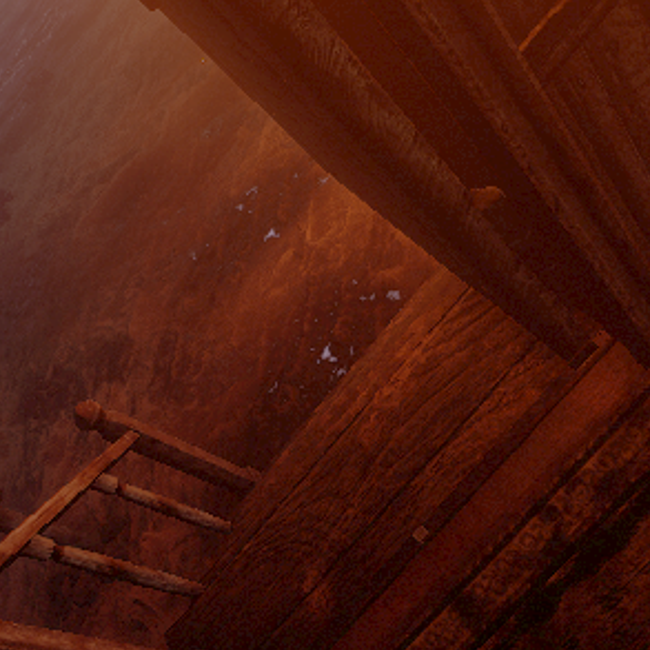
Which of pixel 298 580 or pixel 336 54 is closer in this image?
pixel 336 54

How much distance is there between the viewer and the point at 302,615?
2.02 m

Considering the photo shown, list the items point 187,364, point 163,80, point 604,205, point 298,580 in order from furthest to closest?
point 163,80, point 187,364, point 298,580, point 604,205

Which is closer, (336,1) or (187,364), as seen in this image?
(336,1)

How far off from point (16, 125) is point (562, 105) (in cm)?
1181

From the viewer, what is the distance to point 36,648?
1.76 metres

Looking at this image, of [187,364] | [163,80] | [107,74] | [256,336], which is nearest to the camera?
[256,336]

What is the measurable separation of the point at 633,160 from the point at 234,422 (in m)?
3.41

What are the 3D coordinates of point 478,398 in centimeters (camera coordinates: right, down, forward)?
(44, 22, 198)

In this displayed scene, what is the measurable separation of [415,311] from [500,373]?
45.7 inches

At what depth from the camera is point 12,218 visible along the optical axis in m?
9.71

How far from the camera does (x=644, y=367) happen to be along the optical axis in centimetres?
172

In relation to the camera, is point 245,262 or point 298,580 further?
point 245,262

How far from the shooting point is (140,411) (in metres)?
5.31

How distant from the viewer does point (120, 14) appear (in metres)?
10.6

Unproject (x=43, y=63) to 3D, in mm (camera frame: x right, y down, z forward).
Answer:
(-4221, -3882, 12405)

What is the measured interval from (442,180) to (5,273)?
27.5 ft

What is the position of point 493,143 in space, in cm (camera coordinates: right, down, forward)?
(29, -30, 122)

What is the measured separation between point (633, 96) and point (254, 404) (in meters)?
3.36

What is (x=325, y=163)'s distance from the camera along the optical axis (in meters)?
2.76

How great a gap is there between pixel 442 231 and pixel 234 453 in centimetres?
306

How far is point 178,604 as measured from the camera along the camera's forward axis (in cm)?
398

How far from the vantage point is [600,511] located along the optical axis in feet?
5.21
